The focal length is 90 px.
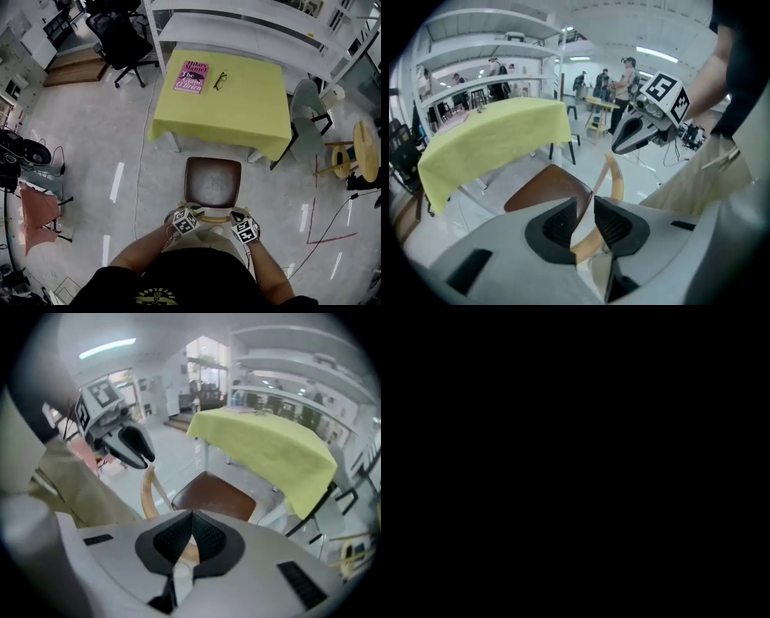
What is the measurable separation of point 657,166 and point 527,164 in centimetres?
213.8

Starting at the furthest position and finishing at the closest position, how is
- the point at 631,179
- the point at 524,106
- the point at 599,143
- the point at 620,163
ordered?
the point at 599,143, the point at 620,163, the point at 631,179, the point at 524,106

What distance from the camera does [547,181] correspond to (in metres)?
0.50

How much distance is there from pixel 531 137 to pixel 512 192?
0.71m

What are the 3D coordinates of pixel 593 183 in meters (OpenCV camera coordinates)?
(0.125, 0.362, 1.025)

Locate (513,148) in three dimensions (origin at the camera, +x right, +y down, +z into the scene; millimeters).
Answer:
(-356, -23, 403)

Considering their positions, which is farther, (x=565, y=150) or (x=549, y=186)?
(x=565, y=150)

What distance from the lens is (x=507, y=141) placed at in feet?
1.18

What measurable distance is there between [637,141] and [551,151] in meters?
1.08

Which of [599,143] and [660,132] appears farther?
[599,143]

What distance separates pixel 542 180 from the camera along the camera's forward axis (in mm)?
498

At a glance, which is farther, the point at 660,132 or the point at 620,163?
the point at 620,163

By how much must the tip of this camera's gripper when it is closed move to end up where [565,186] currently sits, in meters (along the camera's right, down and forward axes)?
(-0.108, 0.137, 0.387)

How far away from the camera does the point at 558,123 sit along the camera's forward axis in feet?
2.01

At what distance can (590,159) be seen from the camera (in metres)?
1.34

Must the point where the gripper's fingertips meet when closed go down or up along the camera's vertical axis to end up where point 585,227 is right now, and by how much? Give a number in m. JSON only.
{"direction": "down", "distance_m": 0.597}

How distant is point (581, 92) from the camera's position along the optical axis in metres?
4.29

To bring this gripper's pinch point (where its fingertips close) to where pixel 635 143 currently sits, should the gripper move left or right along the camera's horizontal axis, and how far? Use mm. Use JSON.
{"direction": "right", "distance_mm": 101}

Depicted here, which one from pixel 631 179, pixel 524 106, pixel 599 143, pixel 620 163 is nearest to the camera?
pixel 524 106

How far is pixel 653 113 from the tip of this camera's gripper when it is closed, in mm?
189

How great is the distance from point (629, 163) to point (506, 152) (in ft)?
5.00

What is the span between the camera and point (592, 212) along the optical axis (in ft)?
2.51

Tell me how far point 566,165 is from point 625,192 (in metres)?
0.82

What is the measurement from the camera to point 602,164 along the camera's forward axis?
4.261ft

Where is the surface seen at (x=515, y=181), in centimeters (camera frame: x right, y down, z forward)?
(-75.0, 31.9, 85.5)

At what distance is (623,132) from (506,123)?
0.46m

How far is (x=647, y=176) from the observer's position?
1188mm
